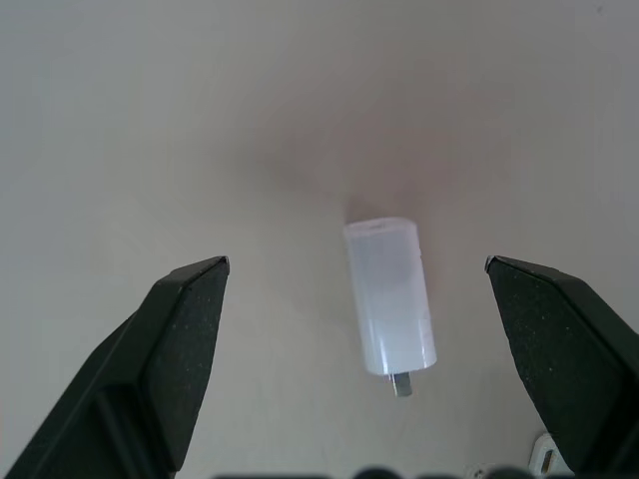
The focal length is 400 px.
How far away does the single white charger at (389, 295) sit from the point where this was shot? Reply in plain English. 12.8cm, roughly.
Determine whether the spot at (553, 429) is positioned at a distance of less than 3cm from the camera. no
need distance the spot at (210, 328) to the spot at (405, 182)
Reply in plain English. Somewhere around 8.9cm.
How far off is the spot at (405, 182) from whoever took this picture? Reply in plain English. That's 14.4cm.
